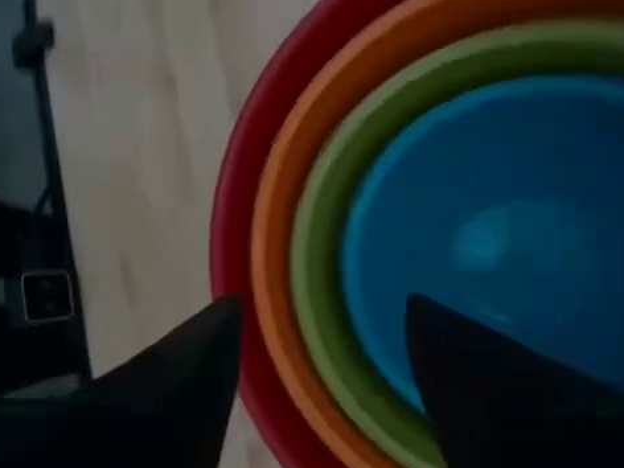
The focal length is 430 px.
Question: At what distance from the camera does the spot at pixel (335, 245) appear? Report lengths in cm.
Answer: 22.0 cm

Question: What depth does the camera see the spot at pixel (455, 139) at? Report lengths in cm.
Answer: 20.8 cm

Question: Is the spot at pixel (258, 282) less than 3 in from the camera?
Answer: no

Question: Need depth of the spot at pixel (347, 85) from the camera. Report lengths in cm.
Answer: 20.1 cm

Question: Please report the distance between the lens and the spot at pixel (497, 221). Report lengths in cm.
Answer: 22.7 cm

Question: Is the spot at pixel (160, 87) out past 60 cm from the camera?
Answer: no

